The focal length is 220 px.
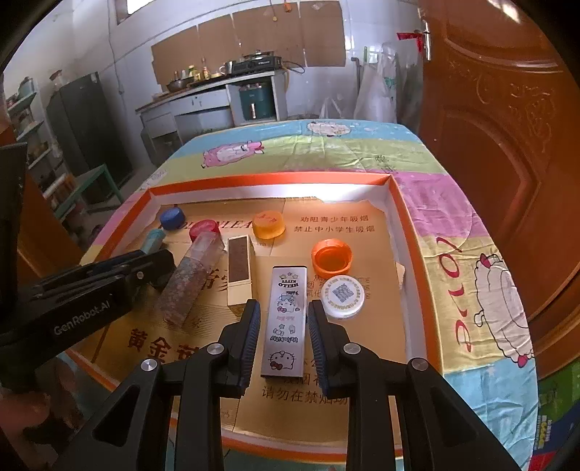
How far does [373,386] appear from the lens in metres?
0.054

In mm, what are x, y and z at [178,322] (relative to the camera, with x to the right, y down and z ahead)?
(-79, 55, 145)

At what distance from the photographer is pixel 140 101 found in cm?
165.9

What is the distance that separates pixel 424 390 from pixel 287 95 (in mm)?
2004

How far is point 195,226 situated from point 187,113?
72.66 inches

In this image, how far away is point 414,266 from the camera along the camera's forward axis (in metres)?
0.140

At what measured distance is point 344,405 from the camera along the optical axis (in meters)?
0.105

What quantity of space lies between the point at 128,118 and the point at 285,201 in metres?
2.818

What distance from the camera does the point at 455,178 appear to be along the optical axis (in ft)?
1.784

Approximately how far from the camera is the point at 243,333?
0.090m

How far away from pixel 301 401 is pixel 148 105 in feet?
6.696

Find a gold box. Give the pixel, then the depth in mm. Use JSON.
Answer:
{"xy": [239, 268], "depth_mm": 154}

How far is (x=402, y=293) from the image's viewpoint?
14.4 centimetres

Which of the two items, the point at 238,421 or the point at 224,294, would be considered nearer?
the point at 238,421

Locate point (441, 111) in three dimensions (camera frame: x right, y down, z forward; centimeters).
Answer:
(54.0, -47.4, 52.8)

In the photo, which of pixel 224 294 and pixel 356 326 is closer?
pixel 356 326

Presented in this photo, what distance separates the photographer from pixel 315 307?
0.107 metres

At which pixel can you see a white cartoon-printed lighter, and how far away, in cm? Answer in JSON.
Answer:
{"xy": [286, 319], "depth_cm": 13.4}

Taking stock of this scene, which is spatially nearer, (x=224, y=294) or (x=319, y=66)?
(x=224, y=294)
